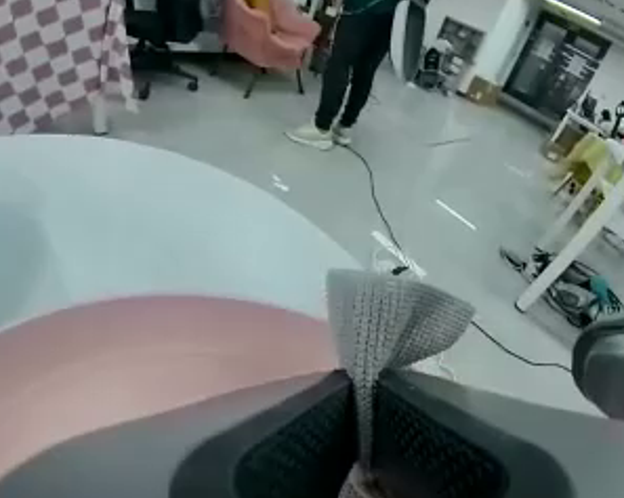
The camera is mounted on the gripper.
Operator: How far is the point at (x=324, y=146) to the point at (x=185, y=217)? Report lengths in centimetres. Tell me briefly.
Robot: The Euclidean distance from the point at (x=324, y=146) to the point at (x=185, y=217) measures 169.0cm.
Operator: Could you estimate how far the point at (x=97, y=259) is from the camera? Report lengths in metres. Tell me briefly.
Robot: From where the picture was taken, the point at (x=97, y=259) is about 0.172m away.
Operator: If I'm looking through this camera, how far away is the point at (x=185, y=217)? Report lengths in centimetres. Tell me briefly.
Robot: The depth of the point at (x=185, y=217) is 21.2cm.
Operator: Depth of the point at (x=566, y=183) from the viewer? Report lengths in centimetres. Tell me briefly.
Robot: Seen from the camera, the point at (x=566, y=183) lies at a depth of 246.7cm.
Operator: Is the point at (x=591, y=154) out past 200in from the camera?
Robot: nope
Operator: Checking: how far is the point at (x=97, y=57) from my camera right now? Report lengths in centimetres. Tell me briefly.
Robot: From the viewpoint of this photo, the point at (x=97, y=57) is 105.6cm away.
